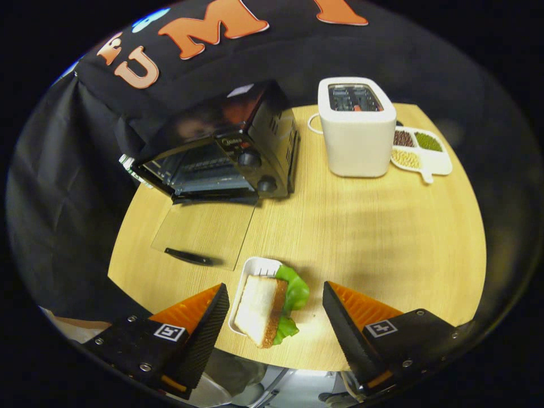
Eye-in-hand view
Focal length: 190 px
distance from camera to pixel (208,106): 31.8 cm
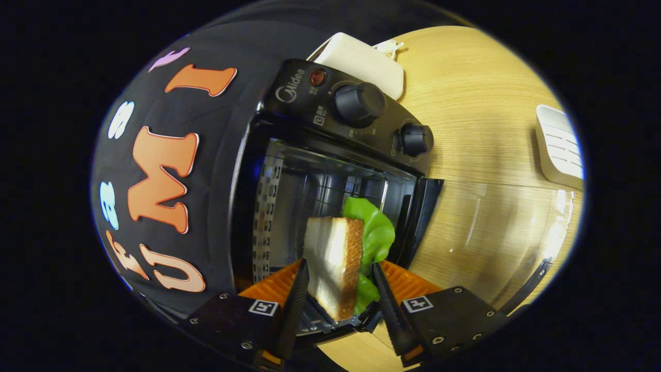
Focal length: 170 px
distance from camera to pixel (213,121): 37.2 cm
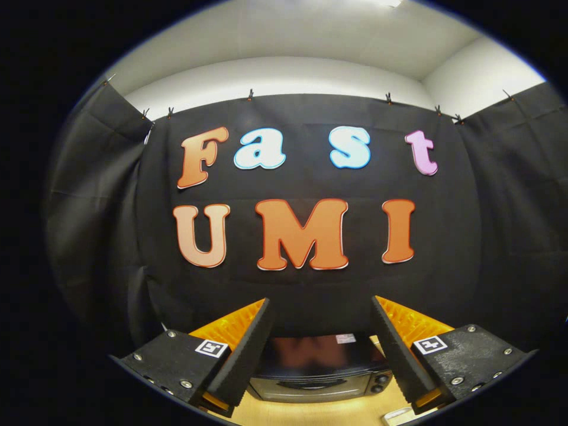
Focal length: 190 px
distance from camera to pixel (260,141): 80.0 cm
